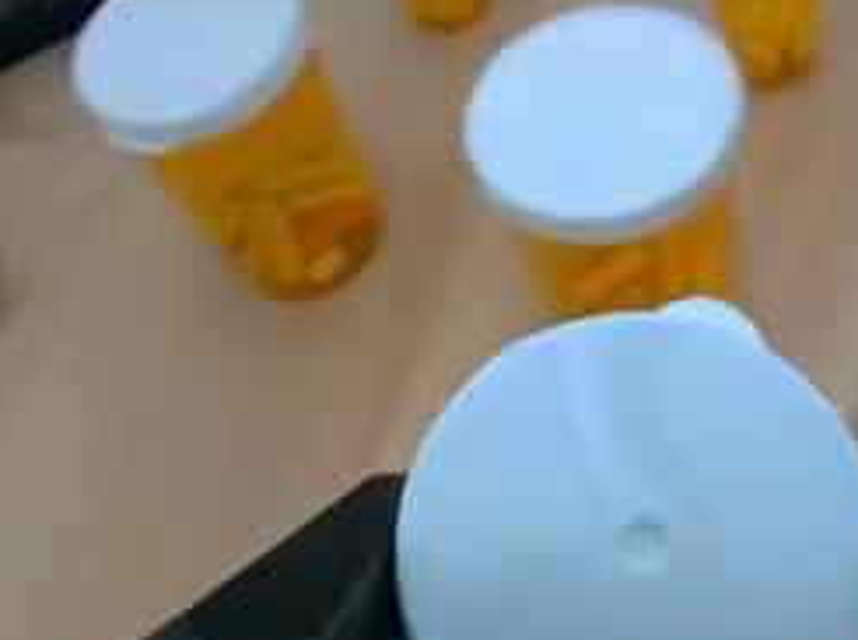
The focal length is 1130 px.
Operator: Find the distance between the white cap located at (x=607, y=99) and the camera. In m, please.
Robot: Somewhere near 0.181 metres.
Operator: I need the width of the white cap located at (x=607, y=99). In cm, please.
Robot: Around 4.4 centimetres across.
